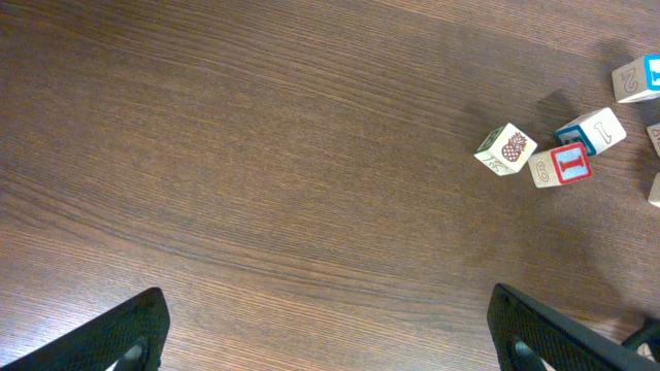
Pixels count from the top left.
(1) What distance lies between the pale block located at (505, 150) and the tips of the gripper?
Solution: around 0.237 metres
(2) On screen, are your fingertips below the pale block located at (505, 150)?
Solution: yes
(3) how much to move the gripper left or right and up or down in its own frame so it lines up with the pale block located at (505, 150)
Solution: right 0.143 metres and down 0.022 metres
